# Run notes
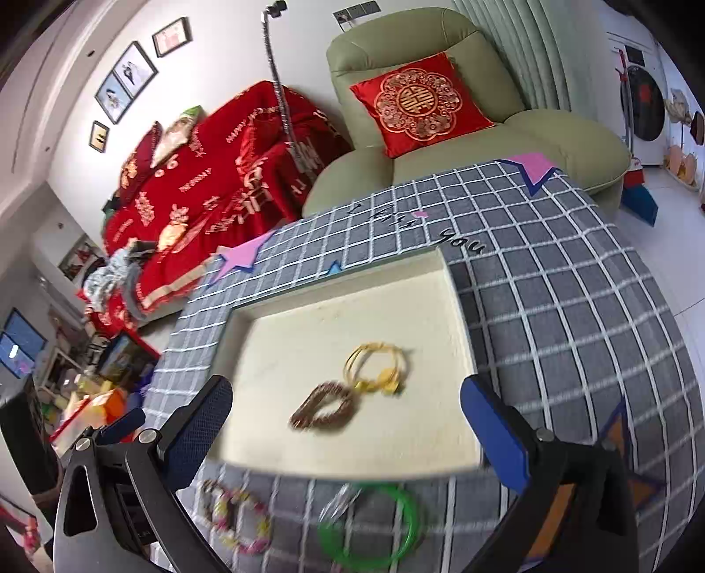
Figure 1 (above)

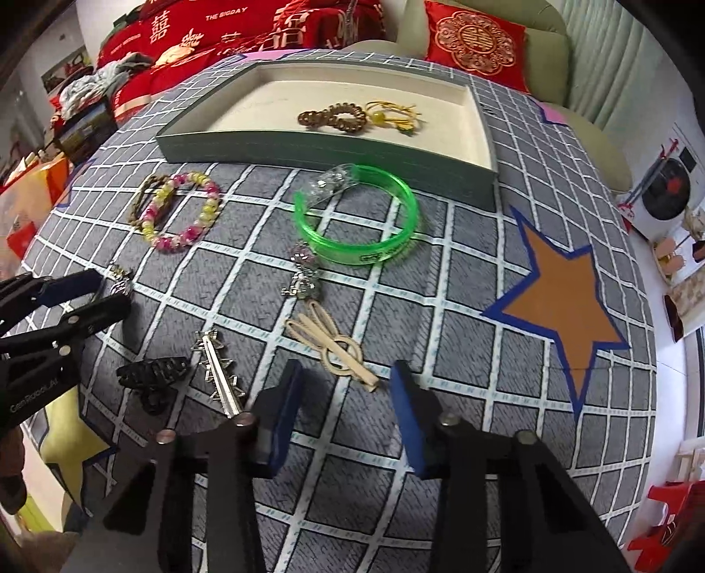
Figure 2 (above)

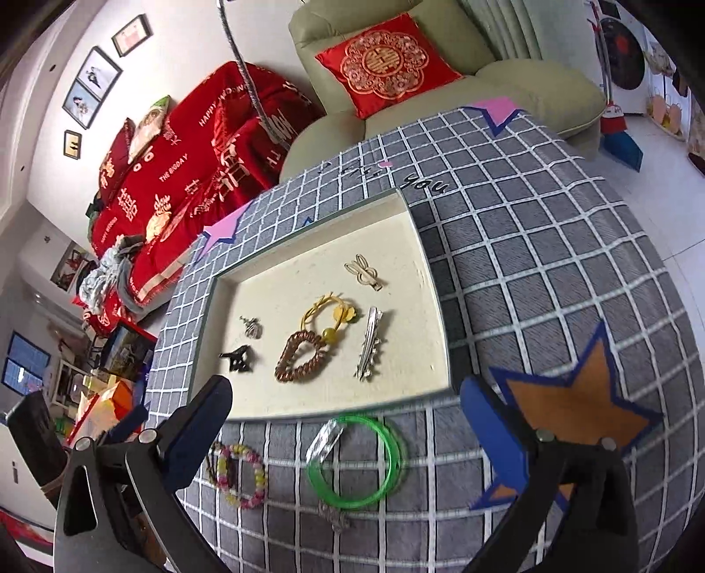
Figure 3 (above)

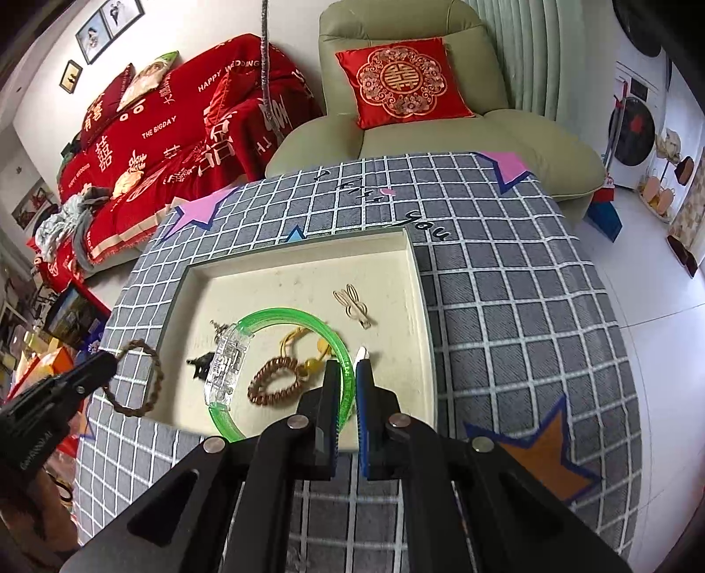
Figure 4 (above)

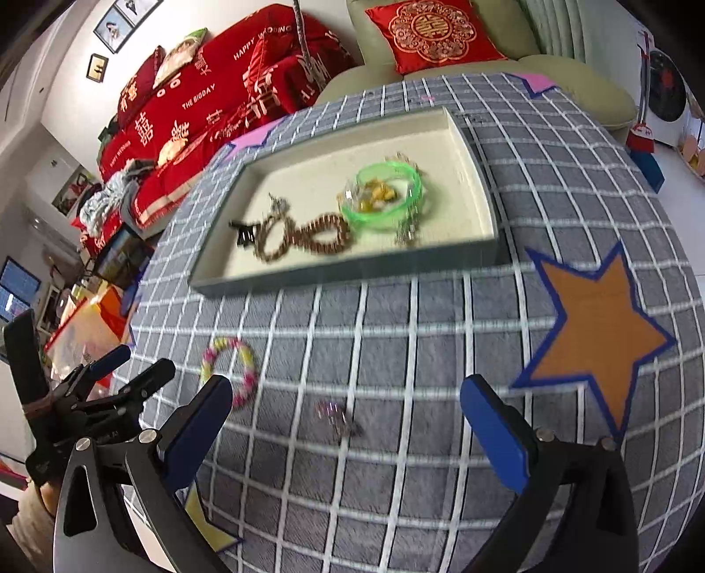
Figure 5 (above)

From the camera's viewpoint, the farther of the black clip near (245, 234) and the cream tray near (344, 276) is the black clip.
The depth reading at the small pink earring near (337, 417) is 173 millimeters.
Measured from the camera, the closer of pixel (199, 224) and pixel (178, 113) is pixel (199, 224).
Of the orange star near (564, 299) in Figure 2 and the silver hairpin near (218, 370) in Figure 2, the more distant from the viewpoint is the orange star.
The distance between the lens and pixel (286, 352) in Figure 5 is 212 millimeters.
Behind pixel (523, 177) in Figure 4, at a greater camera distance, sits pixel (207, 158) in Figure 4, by 426 millimeters.
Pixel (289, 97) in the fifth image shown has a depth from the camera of 715 millimeters.
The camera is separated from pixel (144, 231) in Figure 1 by 1747 millimeters.
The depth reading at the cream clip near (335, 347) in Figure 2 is 131 millimeters.
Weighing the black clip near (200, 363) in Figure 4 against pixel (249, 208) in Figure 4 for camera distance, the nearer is the black clip near (200, 363) in Figure 4.
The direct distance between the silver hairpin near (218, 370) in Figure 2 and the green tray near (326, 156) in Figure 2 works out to 154 millimeters.
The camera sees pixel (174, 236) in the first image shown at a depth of 1487 millimeters.
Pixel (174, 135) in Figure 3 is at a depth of 1193 millimeters.
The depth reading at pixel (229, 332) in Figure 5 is 248 millimeters.
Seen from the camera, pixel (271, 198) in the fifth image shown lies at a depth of 301 millimeters.
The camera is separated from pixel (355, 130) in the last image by 288 millimeters.
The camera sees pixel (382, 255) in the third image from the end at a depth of 276 millimeters.
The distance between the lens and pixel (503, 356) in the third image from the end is 172 millimeters.
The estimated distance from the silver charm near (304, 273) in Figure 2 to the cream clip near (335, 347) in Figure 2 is 45 millimeters.
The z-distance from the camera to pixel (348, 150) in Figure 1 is 1373 millimeters.
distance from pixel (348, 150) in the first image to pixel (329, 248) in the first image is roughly 1238 millimeters
